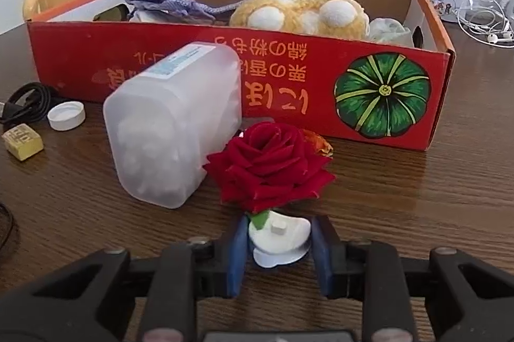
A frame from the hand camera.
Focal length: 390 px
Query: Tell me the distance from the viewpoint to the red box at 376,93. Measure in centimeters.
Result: Approximately 23.4 centimeters.
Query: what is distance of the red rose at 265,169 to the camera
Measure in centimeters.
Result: Close to 17.6 centimeters.
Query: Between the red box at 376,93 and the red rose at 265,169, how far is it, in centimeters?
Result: Around 9.7 centimeters, point to point.
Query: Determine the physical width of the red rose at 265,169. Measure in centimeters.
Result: About 5.1 centimeters, judging by the image.
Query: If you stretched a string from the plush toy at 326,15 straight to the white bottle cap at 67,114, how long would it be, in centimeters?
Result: Around 20.3 centimeters.
